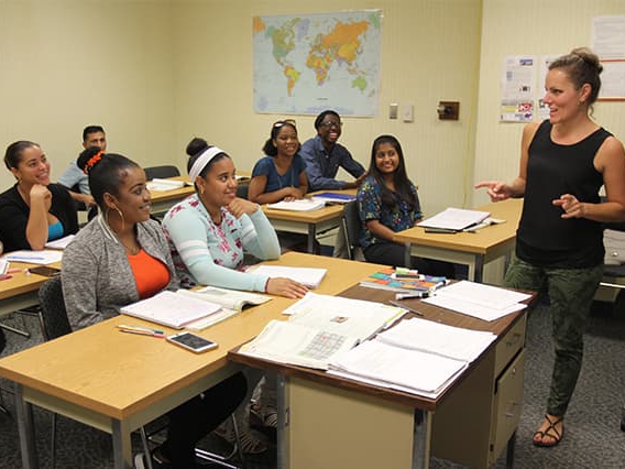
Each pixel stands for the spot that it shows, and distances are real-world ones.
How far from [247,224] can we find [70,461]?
1.17m

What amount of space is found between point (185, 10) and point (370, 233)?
3.81 m

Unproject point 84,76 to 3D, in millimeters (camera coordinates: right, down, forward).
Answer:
(-2062, -1426, 5801)

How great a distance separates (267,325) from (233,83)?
4723 millimetres

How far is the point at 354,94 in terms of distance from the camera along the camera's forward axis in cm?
563

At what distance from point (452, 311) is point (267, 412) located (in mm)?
999

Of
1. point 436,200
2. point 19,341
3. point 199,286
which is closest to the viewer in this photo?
point 199,286

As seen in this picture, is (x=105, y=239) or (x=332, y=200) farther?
(x=332, y=200)

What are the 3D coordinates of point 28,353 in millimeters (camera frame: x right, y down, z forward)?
(-777, 326, 1755)

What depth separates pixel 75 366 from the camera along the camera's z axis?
5.50ft

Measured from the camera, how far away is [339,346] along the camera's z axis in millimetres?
1787

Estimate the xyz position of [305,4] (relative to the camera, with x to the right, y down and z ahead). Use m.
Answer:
(-0.06, -2.04, 5.71)

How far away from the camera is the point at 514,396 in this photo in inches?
88.3

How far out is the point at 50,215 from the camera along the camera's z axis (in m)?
3.21

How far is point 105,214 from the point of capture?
89.2 inches

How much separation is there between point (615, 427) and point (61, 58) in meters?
5.05

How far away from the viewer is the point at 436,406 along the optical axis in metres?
1.48

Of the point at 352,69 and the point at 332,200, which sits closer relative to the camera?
the point at 332,200

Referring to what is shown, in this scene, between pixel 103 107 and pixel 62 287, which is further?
pixel 103 107

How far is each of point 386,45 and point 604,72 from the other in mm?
1850

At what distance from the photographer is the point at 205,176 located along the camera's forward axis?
99.5 inches

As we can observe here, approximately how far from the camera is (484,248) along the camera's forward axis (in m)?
3.02

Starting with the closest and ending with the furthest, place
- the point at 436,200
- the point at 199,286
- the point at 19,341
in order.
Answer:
the point at 199,286, the point at 19,341, the point at 436,200
